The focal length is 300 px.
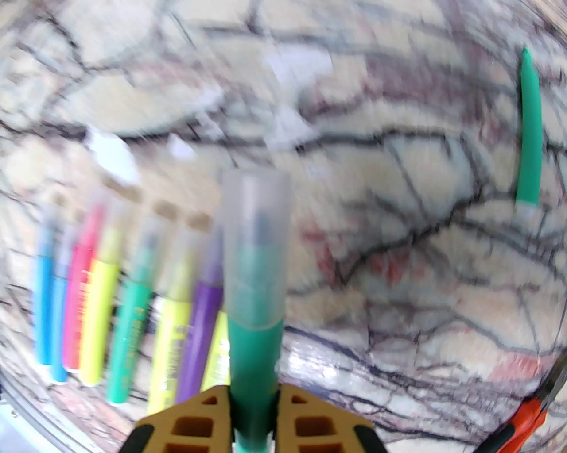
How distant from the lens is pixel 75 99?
0.160m

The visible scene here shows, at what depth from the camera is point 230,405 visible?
0.080 meters

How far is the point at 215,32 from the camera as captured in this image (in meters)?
0.140

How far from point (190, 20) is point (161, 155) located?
0.291 ft

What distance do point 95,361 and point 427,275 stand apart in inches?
7.88

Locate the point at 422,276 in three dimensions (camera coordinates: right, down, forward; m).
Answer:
(0.083, 0.023, 0.128)

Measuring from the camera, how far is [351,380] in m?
0.137

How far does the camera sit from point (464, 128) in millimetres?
119

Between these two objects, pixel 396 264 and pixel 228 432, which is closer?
pixel 228 432

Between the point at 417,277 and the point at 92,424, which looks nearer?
the point at 417,277

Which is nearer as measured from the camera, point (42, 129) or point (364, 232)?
point (364, 232)

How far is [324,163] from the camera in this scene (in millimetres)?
135

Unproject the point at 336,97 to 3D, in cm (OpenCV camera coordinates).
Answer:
(4.0, -6.4, 13.1)

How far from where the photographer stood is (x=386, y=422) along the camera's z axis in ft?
0.441

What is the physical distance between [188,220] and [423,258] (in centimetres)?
11.9

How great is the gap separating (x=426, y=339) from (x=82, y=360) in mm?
207

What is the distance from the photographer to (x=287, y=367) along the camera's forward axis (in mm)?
143

